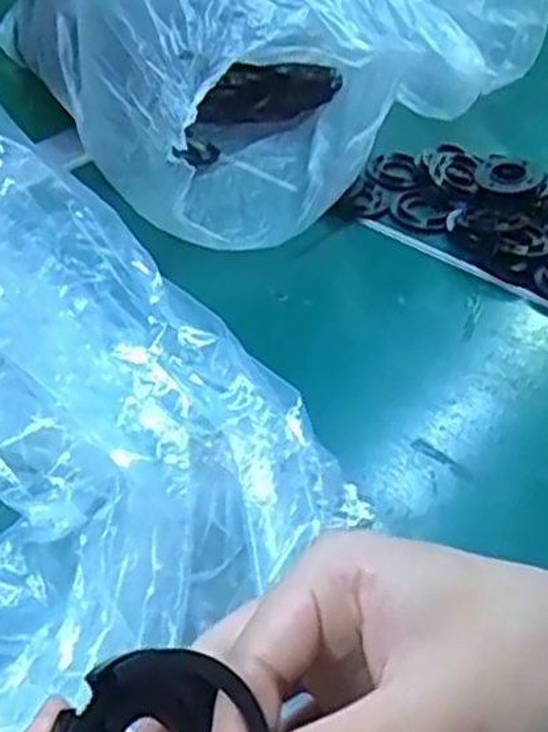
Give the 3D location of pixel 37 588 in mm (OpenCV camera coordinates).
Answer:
(-87, 82, 317)

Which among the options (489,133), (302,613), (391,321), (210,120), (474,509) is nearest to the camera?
(302,613)

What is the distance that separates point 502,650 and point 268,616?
2.40 inches

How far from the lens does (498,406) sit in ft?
1.40

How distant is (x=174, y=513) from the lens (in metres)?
0.32

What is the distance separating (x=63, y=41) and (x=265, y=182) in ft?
0.52

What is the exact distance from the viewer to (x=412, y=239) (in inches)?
20.86

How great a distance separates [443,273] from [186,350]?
0.688 feet

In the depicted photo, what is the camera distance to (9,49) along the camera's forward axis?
26.36 inches

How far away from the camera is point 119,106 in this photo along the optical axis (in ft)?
1.63

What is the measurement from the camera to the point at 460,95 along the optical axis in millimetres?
609

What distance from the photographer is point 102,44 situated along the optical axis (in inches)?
20.08

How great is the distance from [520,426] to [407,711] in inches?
9.26

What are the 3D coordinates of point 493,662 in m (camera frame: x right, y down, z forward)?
(0.054, 0.073, 0.212)

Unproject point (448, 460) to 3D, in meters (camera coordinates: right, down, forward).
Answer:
(0.082, 0.044, 0.399)

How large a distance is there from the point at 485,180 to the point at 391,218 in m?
0.07

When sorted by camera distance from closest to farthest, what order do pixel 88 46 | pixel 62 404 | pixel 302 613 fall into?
pixel 302 613, pixel 62 404, pixel 88 46

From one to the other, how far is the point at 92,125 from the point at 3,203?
0.14 m

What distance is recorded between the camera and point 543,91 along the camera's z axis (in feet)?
2.22

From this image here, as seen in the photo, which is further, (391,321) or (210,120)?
(210,120)

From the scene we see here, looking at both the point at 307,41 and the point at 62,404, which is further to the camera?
the point at 307,41

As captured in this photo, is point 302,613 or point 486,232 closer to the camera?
point 302,613

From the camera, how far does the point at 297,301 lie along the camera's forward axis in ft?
1.56
